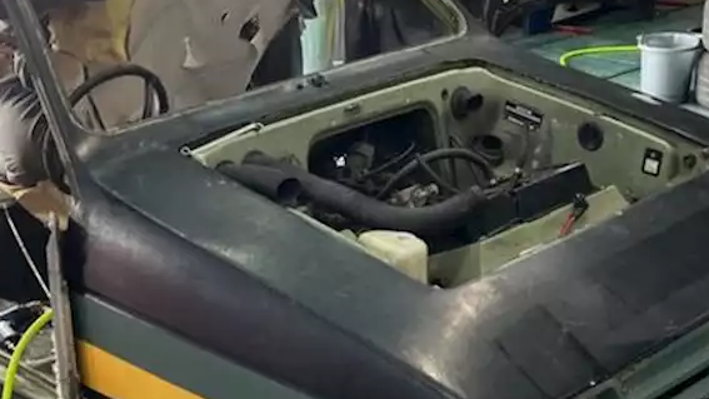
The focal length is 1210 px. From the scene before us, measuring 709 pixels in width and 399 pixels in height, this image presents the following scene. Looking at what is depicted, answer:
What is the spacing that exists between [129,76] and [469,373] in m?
1.19

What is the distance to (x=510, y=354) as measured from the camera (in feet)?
6.42

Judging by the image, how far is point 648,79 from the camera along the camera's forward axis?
19.3 ft

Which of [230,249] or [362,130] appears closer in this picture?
[230,249]

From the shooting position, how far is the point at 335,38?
347 cm

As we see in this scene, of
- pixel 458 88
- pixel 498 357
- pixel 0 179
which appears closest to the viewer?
pixel 498 357

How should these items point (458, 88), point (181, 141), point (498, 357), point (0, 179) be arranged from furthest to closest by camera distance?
1. point (0, 179)
2. point (458, 88)
3. point (181, 141)
4. point (498, 357)

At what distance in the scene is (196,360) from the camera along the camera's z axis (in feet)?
7.13

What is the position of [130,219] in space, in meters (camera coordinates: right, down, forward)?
(-0.43, 0.04, 2.29)

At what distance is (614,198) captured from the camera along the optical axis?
105 inches

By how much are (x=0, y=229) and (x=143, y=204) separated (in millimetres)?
1376

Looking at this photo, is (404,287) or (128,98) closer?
(404,287)

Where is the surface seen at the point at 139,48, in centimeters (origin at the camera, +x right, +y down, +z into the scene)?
(-51, -36, 285)

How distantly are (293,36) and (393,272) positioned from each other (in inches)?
49.3

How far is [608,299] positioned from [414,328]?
35 cm

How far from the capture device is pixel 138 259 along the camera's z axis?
225cm

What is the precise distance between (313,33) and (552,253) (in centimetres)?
157

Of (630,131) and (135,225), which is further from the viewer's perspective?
(630,131)

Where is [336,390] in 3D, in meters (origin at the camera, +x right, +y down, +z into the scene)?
(-0.03, 0.31, 1.99)

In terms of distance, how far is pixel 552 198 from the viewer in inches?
103

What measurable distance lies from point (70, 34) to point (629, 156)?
129 centimetres

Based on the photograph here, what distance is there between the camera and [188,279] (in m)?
2.17

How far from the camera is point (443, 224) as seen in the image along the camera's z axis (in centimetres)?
238
